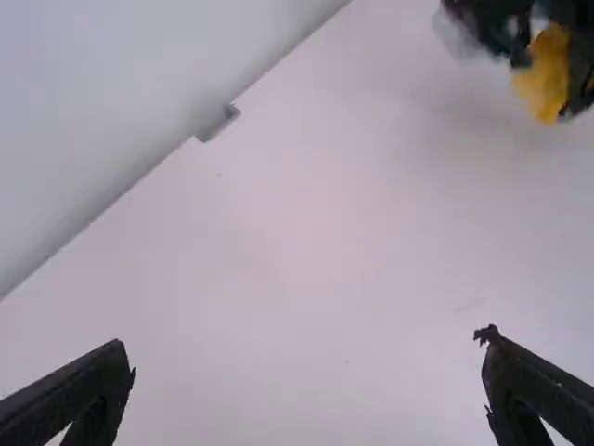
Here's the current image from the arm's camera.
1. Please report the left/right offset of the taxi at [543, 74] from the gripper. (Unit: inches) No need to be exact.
7 inches right.
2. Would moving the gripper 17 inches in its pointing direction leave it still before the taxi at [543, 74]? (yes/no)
No.
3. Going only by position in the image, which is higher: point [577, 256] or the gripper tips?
Point [577, 256].
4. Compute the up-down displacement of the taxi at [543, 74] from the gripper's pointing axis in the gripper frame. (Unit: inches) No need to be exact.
2 inches up.
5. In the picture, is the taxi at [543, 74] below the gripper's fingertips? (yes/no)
No.
